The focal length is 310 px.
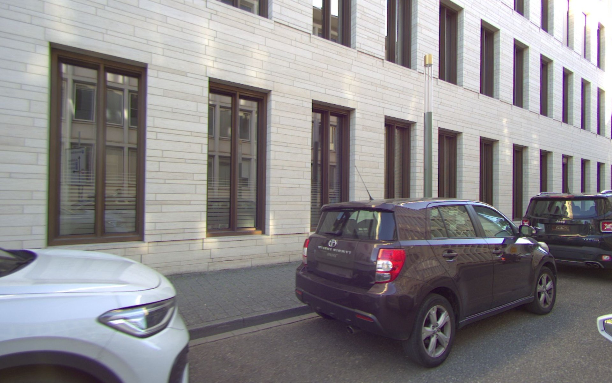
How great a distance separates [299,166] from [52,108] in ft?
14.8

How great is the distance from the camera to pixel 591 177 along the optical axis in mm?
17634

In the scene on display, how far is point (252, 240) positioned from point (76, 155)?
11674 millimetres

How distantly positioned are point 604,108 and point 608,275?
60.8 feet

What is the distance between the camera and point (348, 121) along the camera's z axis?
323 inches

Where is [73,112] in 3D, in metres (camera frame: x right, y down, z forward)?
(-6.99, -2.31, 9.35)

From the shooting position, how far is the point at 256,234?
663cm

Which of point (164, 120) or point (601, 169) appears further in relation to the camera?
point (601, 169)

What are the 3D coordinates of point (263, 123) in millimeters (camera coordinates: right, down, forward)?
(-992, -1501, 6942)

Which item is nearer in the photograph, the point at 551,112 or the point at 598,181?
the point at 551,112

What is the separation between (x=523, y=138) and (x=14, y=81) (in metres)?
15.9

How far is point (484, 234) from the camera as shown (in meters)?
3.61

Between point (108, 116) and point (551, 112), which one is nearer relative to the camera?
point (108, 116)

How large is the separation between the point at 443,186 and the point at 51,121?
1082cm

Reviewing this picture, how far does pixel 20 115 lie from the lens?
4.60 m

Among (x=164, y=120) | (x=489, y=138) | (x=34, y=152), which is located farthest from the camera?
(x=489, y=138)

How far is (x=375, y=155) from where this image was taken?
28.0ft

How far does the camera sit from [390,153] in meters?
9.20

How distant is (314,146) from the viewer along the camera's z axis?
10.7 metres

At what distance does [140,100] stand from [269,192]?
2938 millimetres

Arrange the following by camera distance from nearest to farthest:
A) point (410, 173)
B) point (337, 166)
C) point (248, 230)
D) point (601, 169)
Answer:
point (248, 230) → point (337, 166) → point (410, 173) → point (601, 169)

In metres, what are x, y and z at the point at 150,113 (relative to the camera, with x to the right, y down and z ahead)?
(-2.80, -1.36, 5.56)

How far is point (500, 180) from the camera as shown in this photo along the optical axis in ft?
40.1
